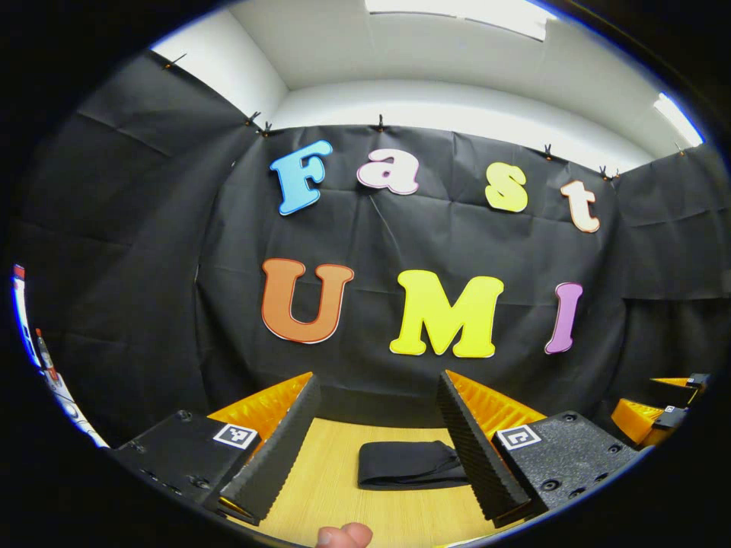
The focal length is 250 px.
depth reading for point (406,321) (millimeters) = 508
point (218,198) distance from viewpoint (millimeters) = 583
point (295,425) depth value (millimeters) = 86
